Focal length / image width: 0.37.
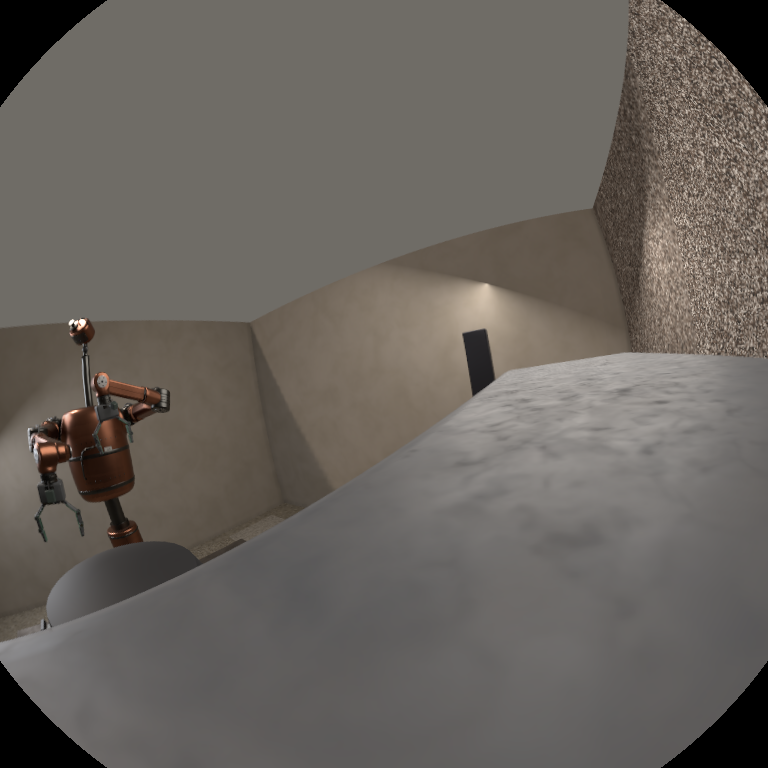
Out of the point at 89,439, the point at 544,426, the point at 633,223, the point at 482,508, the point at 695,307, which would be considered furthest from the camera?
the point at 633,223

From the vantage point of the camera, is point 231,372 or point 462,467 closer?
point 462,467

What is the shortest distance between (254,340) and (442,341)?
7.858 feet

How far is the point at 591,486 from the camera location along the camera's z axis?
0.100 metres

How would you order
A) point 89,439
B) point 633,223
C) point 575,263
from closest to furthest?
point 89,439 → point 633,223 → point 575,263

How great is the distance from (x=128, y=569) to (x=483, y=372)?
171.5 cm

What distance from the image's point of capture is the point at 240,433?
3.036 m

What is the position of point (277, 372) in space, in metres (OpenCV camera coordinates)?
(-1.231, -0.133, 3.142)

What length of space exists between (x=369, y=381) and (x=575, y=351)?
1709mm

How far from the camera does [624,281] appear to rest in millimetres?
1314

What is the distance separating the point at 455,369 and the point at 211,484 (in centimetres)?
274.3

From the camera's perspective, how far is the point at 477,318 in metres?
2.006

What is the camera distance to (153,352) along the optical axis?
2.203 meters

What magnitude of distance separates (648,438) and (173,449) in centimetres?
320.5

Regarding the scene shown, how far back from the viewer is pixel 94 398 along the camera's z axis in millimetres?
1611

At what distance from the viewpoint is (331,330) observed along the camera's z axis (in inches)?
105.66

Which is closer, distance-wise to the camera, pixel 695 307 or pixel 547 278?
pixel 695 307

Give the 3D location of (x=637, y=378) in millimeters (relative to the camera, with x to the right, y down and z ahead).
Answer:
(384, -8, 312)

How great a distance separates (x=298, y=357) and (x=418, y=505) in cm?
298.2

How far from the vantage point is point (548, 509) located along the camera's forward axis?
0.095 m

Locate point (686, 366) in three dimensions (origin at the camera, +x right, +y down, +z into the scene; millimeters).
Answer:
(513, -30, 287)

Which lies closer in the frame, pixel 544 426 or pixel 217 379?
pixel 544 426

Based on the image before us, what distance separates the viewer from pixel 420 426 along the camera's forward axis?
2.332 m
